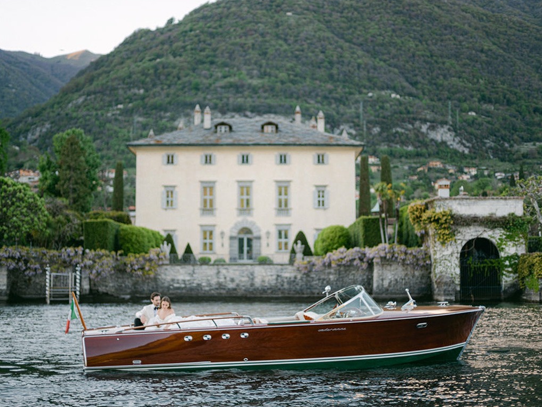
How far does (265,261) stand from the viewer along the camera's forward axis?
48.1 metres

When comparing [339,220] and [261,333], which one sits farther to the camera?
[339,220]

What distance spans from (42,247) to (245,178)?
17759 mm

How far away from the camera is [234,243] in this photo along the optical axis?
53.0 meters

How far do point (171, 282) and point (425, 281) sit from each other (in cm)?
1531

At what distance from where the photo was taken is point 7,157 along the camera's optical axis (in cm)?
6190

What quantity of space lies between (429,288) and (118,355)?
26.3 m

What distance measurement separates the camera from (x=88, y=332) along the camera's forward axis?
14661 millimetres

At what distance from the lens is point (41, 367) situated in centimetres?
1538

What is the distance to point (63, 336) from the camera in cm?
2103

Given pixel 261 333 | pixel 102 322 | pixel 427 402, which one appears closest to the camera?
pixel 427 402

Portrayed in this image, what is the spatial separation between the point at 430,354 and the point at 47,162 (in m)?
53.9

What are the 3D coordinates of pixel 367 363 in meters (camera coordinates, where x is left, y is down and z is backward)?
(-2.23, 3.71, -15.06)

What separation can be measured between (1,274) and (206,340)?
89.9 ft

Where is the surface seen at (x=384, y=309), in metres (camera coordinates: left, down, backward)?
(-2.83, 2.65, -16.27)

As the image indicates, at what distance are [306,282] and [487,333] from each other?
778 inches

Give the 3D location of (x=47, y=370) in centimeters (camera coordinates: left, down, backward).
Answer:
(527, 392, -1505)

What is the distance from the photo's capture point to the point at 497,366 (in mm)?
15165

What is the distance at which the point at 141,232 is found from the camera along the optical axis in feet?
144

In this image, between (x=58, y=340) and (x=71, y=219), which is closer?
(x=58, y=340)

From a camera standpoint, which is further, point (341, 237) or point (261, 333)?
point (341, 237)

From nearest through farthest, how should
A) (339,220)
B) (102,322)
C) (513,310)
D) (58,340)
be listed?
(58,340), (102,322), (513,310), (339,220)

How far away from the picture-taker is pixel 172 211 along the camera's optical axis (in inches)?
2083
